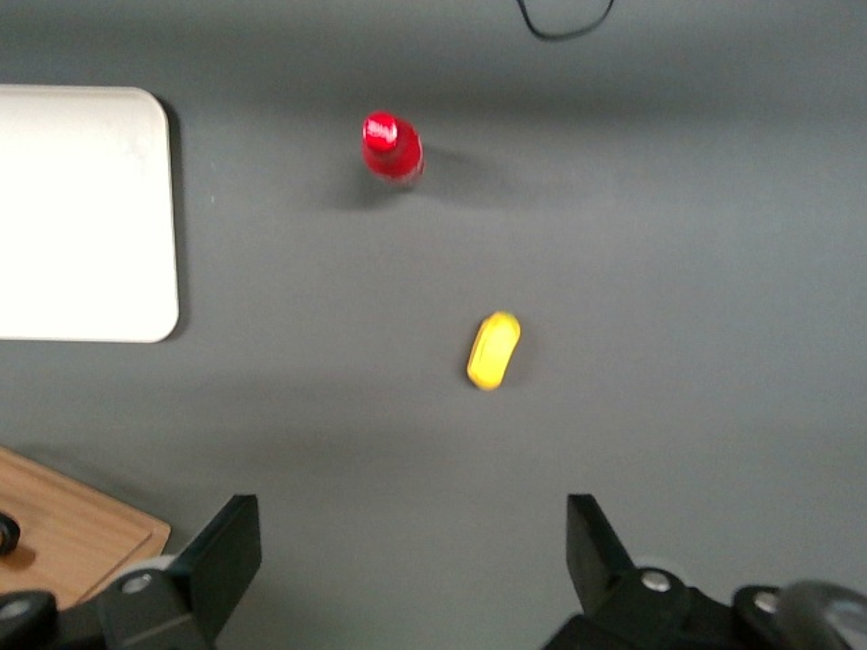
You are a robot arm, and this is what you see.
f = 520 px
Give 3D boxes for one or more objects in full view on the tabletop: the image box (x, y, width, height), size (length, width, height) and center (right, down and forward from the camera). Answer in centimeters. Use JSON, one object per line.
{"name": "red bottle", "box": [362, 111, 62, 76], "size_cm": [4.1, 4.1, 18.6], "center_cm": [-3.0, -14.6, 47.0]}

